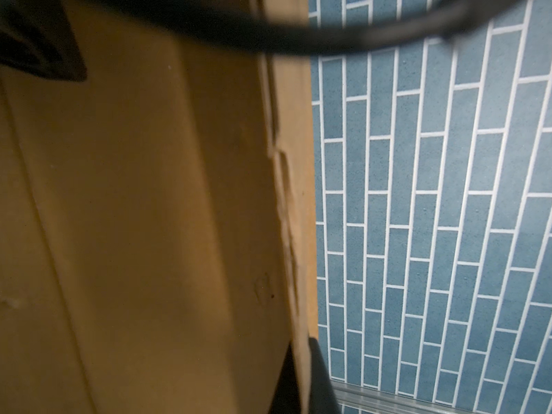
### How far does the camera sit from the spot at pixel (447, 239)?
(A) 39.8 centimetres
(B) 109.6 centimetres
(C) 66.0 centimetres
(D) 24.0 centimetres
A

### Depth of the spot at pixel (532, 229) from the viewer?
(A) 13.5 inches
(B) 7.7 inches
A

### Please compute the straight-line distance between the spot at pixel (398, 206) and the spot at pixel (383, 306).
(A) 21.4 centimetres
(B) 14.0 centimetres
A

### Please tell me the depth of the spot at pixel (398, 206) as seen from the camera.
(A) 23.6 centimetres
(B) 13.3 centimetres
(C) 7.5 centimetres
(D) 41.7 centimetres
D

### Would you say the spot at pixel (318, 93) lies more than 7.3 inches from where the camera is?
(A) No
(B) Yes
B

